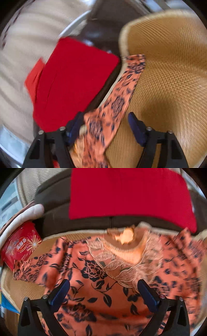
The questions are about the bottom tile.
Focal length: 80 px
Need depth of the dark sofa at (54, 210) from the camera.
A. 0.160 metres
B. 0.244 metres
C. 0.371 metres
C
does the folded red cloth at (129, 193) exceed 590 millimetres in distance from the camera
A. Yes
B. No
B
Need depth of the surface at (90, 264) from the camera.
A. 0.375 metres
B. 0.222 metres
B
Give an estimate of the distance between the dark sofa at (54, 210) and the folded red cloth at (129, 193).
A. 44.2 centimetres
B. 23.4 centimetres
A
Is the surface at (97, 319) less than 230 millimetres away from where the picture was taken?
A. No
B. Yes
B
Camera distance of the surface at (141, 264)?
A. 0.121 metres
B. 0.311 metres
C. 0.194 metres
C
